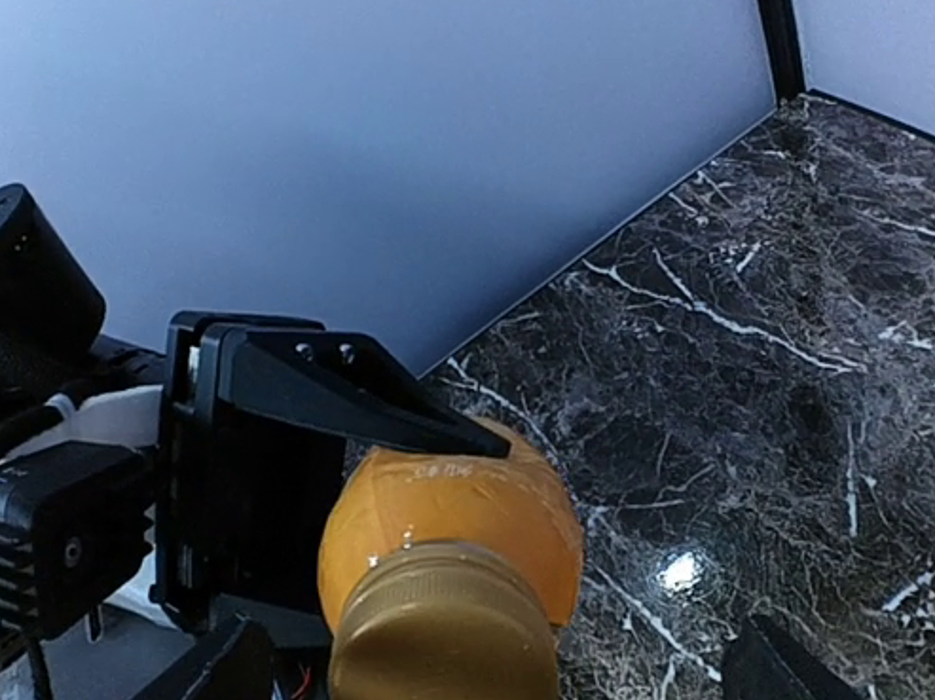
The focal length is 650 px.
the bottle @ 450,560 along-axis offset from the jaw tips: 2 centimetres
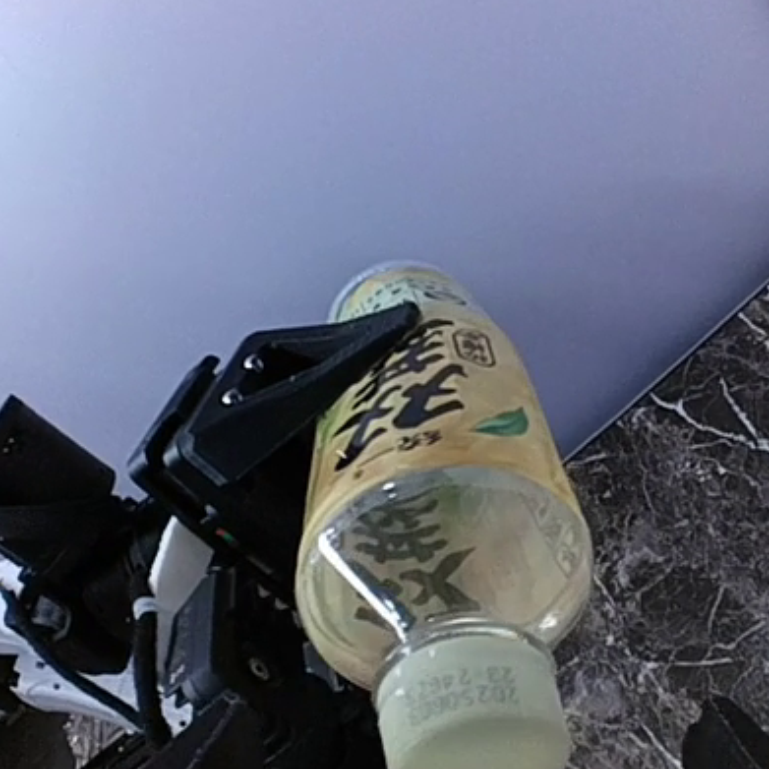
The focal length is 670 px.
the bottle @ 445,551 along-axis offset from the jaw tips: 3 centimetres
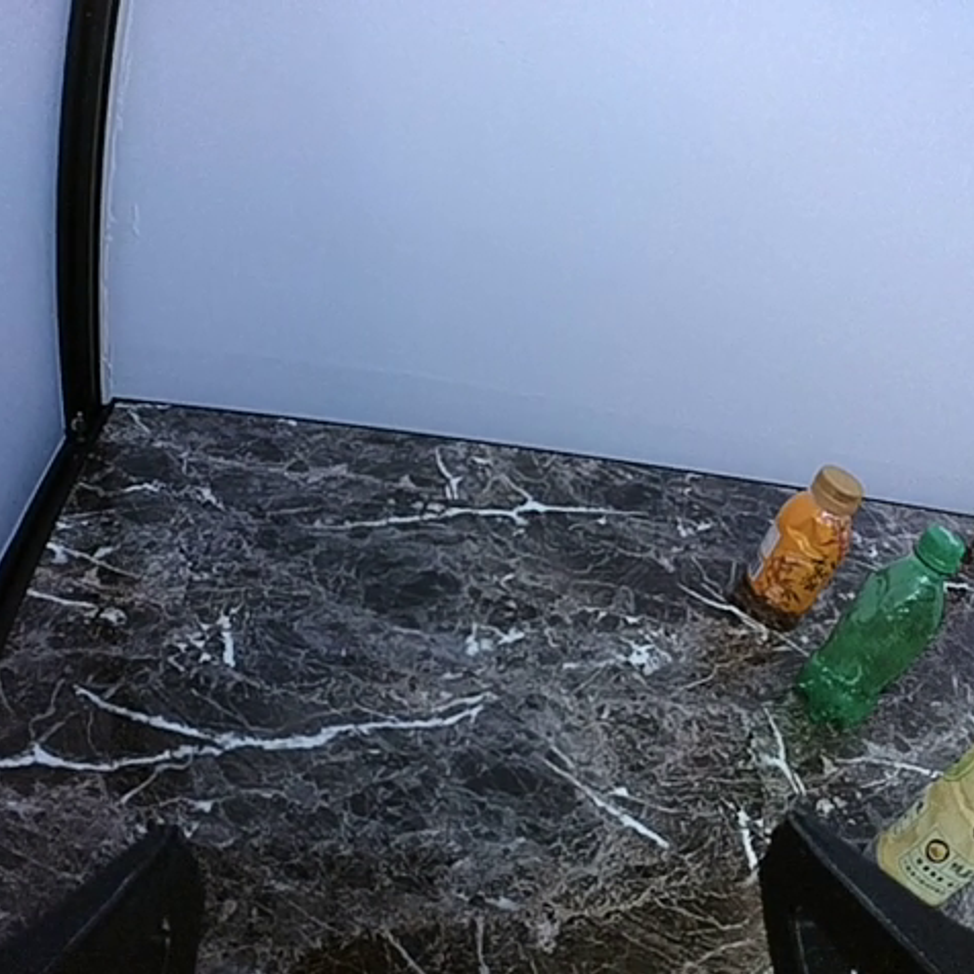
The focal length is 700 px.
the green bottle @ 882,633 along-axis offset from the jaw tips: 25 centimetres
